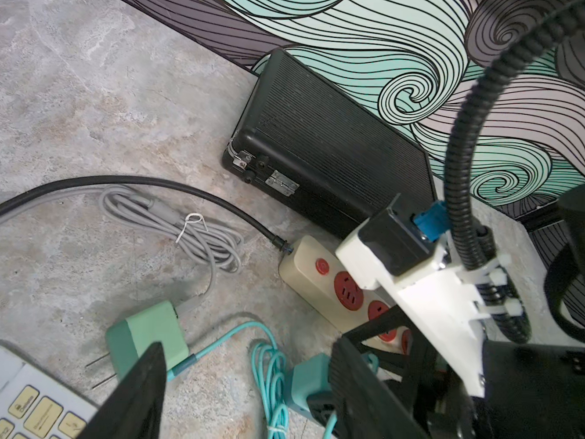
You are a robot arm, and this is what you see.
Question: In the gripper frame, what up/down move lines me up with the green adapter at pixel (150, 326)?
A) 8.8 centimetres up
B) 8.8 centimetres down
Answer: B)

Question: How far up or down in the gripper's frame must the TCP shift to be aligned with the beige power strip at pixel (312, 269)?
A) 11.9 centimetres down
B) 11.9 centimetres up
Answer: A)

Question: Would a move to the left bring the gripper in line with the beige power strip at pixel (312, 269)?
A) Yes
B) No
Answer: B)

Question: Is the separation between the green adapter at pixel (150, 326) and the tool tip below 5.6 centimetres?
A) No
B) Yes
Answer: A)

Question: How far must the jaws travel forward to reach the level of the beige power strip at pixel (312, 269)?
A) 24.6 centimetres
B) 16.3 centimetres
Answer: B)

